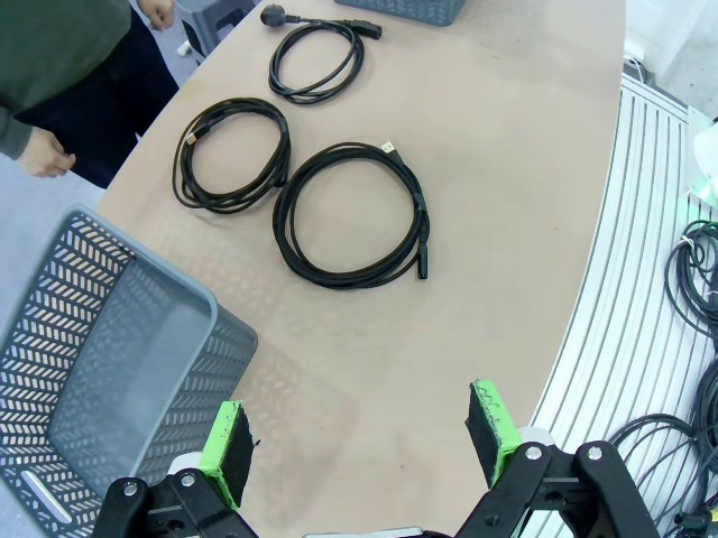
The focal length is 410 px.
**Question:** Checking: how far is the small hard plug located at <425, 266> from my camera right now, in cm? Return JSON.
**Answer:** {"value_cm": 40.0}

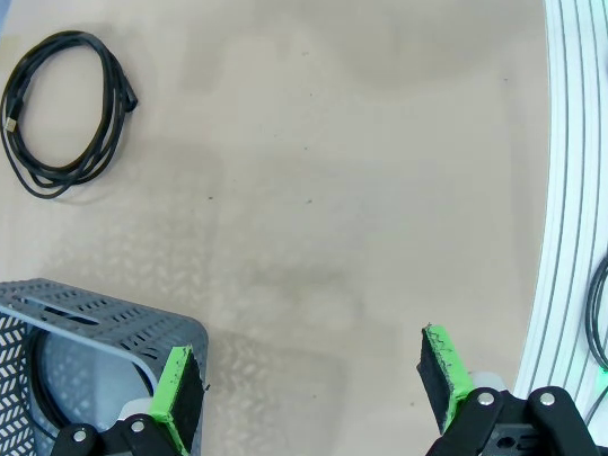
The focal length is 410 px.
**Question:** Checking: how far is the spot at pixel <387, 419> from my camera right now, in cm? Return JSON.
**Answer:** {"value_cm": 33.3}

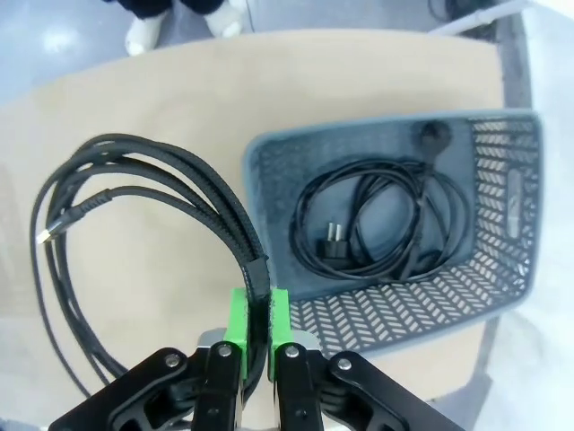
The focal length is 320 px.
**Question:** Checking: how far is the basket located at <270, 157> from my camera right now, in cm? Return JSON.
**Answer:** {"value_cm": 35.6}

